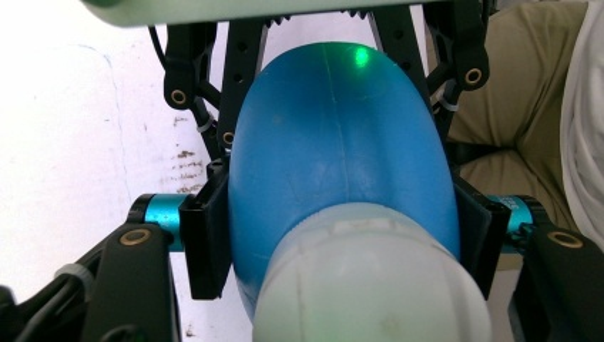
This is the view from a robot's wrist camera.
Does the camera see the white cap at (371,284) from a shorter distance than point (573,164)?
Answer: Yes
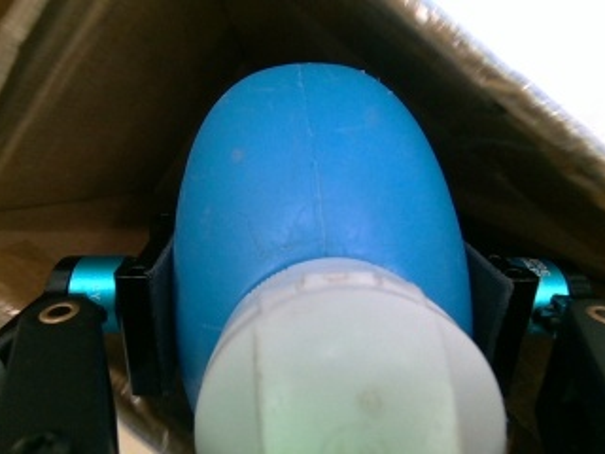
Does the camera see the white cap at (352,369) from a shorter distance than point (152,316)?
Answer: Yes
